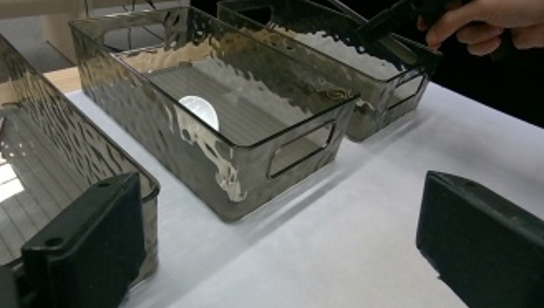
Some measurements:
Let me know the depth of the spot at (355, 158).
~38.1 centimeters
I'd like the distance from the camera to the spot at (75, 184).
~28.1 centimeters
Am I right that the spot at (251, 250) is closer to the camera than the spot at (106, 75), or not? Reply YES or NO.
YES
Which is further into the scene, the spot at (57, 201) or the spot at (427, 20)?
the spot at (427, 20)
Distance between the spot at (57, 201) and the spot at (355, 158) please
~27.8 centimeters
